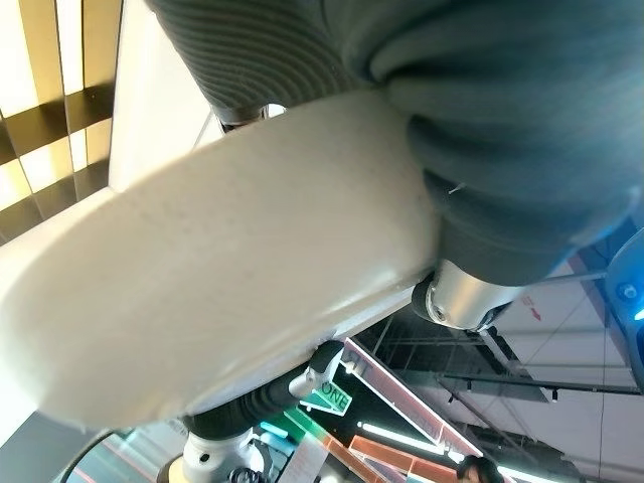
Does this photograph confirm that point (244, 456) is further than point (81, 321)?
Yes

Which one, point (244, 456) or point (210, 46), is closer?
point (210, 46)

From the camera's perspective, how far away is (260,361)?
0.265 feet

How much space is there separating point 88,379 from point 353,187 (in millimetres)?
75

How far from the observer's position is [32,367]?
0.07 metres

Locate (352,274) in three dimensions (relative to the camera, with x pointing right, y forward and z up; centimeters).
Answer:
(0.6, 7.3, -0.3)

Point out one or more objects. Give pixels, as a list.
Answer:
- plate (232,282)

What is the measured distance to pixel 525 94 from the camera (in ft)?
0.15

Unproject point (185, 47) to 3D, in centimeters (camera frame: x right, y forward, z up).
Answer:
(-3.5, 7.9, 5.2)

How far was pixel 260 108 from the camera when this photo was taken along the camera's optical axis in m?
0.09

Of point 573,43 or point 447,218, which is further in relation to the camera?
point 447,218

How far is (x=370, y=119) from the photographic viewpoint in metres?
0.07

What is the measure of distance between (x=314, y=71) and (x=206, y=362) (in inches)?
2.86

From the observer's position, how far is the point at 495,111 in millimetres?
50

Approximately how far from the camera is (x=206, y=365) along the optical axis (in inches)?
3.02

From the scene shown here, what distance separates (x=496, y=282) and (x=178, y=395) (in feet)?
0.28

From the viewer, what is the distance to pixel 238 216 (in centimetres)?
6.9
